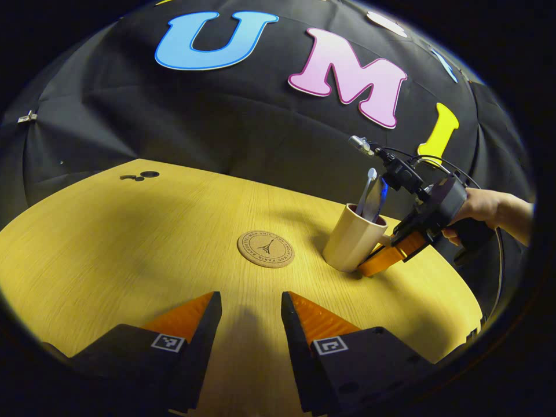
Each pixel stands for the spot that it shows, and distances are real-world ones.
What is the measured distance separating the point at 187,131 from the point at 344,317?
0.610 meters

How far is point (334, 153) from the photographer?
52.4cm

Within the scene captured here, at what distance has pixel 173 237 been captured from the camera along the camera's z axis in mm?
238

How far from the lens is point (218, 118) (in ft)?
1.447

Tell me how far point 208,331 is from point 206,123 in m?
0.538

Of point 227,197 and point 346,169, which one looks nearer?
point 227,197

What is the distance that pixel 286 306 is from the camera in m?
0.125

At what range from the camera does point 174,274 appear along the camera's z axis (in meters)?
0.178

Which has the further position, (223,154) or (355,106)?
(223,154)

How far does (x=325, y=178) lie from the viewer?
0.590m

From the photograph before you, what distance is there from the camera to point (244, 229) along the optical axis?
0.323 meters

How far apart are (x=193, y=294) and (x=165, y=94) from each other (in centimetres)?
55.8

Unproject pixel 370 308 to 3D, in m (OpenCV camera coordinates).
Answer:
(0.143, 0.164, 0.211)

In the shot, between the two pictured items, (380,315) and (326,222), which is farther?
(326,222)

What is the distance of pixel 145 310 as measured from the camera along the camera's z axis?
0.391 feet

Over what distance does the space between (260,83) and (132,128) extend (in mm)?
422

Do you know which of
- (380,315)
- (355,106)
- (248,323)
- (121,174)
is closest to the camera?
(248,323)

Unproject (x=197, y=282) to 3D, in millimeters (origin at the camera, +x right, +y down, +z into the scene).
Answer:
(-90, 97, 182)

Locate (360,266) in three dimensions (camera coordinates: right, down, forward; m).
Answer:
(0.145, 0.110, 0.283)

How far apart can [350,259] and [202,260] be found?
0.222 m

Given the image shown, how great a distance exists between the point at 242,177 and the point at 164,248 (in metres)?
0.420

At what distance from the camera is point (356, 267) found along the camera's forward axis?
0.935 feet

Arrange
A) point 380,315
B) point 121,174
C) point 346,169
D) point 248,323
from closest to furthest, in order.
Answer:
point 248,323
point 380,315
point 121,174
point 346,169
